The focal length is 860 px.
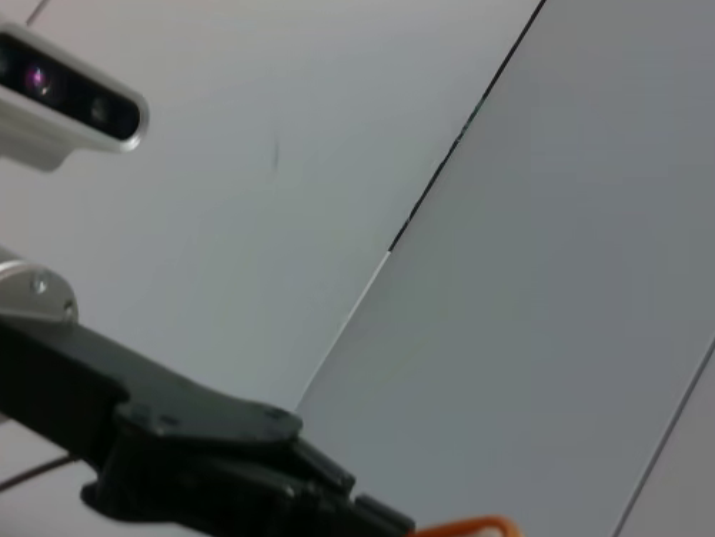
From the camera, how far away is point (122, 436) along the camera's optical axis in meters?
0.223

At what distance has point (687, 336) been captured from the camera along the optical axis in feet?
2.183

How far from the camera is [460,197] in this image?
3.098 ft

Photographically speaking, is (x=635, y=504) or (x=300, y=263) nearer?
(x=635, y=504)

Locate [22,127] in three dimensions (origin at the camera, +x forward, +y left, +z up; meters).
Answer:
(0.301, 0.115, 0.048)

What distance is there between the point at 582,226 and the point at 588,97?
167 mm

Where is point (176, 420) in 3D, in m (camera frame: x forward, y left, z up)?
(0.233, 0.049, -0.041)

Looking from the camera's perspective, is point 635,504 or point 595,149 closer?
point 635,504

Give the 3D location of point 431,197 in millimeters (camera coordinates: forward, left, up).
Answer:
(980, -84, 80)

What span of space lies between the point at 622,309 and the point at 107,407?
55.5 centimetres

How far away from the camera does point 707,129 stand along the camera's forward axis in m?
0.766

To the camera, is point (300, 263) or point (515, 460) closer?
point (515, 460)

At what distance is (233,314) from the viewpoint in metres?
0.883

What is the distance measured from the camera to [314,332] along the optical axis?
0.938m

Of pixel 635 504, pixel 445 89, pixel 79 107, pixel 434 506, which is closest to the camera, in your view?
pixel 79 107

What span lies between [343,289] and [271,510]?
2.375ft

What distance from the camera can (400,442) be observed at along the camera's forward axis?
801 millimetres

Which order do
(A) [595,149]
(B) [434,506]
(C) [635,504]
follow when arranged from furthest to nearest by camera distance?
(A) [595,149] > (B) [434,506] > (C) [635,504]

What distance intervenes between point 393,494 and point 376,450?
55mm

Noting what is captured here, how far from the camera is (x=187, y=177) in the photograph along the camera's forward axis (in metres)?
0.836

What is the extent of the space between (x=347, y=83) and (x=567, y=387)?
403 millimetres

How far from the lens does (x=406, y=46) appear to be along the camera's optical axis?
37.49 inches

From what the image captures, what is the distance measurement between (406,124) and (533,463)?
42.8 centimetres
